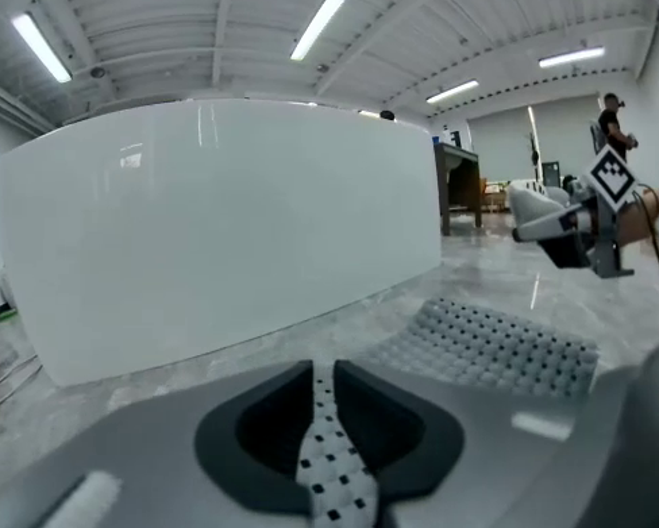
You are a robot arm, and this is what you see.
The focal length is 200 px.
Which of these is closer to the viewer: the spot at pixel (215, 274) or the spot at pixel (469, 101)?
spot at pixel (215, 274)
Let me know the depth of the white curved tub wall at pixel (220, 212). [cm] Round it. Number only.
38
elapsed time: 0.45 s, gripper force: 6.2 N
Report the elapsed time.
0.45 s
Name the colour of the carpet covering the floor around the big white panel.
There's no carpet; the floor is shiny, hard and greyish
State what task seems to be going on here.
A gripper seems to be handling a grey-and-white mat with dark spots next to a large white panel.
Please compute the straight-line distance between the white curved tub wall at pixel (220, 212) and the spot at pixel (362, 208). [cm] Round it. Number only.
37
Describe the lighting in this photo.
Bright, from ceiling strip lights
